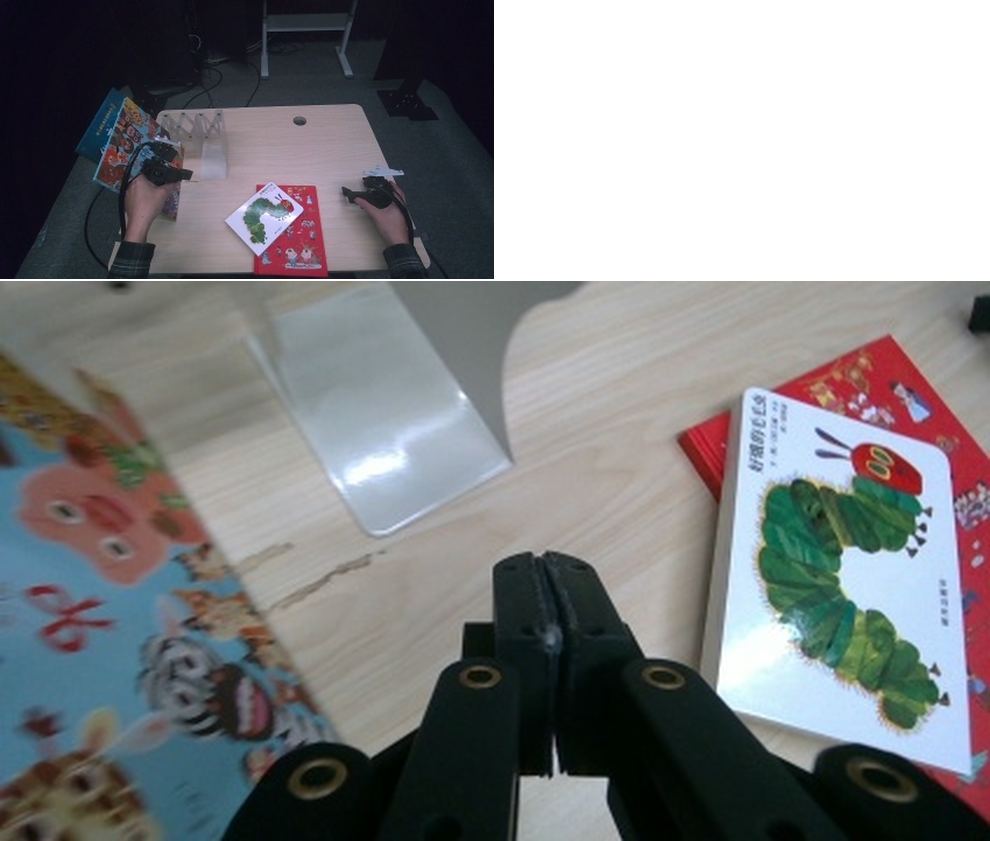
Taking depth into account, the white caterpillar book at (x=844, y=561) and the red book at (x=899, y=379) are 6.0 in apart.
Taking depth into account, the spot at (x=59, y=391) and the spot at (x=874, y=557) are 15.2 in apart.
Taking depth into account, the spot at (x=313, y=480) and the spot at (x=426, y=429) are 2.5 in apart.
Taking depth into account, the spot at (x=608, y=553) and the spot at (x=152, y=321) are 10.5 in apart.
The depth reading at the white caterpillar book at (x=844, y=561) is 10.0 in.
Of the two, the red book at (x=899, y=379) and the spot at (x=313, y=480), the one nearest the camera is the spot at (x=313, y=480).
